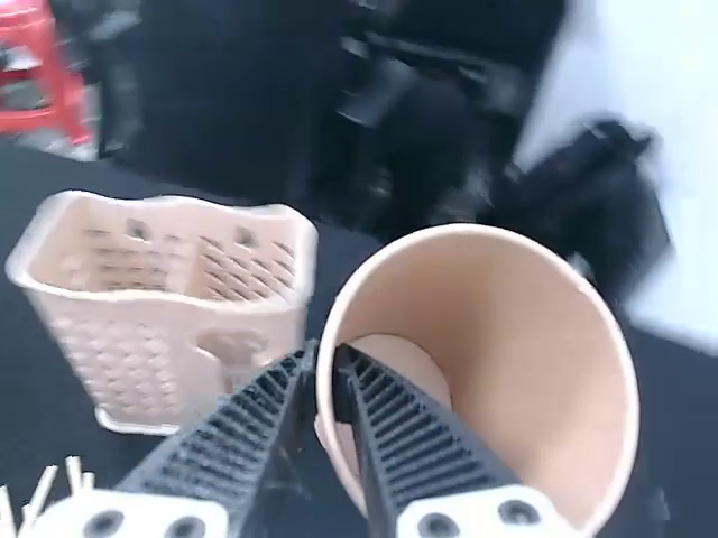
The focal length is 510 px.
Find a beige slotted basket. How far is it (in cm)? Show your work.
Location: (138, 262)
Edges: (150, 432), (164, 196)
Size in pixels = √((164 - 150)² + (432 - 196)²) = 236 px
True size ≈ 16.5 cm
Distance from the camera = focal length · true size / size in pixels = 510 · 16.5 / 236 = 35.7 cm
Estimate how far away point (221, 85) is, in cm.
66.2
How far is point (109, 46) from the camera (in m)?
0.653
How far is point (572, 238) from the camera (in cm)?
83.3
